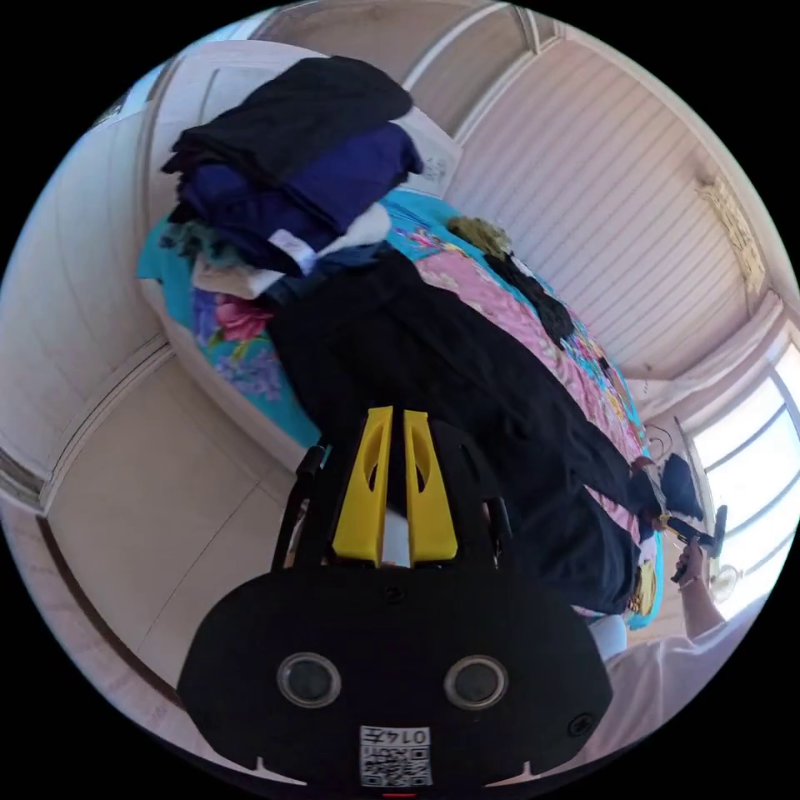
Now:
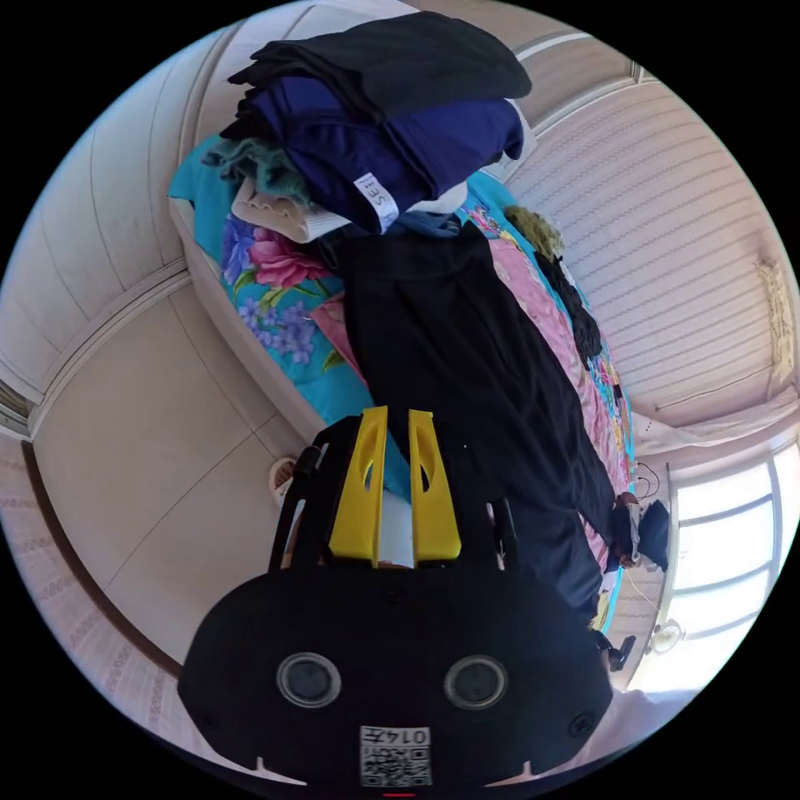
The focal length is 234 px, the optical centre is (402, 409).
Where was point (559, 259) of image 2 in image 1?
[510, 255]
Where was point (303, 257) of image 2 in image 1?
[258, 311]
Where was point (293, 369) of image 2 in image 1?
[270, 408]
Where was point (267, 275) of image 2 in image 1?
[232, 332]
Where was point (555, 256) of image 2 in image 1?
[505, 253]
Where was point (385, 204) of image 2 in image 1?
[300, 250]
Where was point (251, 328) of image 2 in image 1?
[229, 381]
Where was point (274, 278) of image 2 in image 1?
[239, 334]
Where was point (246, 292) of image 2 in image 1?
[218, 351]
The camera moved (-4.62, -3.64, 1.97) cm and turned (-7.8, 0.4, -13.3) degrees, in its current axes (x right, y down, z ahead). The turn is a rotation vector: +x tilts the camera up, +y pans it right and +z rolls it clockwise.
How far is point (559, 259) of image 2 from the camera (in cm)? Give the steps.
Same point in image 1: (510, 255)
Lens distortion: too large to triangulate
Estimated depth ≈ 107.1 cm
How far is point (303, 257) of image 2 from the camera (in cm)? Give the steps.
Same point in image 1: (258, 311)
Lens distortion: too large to triangulate
Estimated depth ≈ 26.2 cm
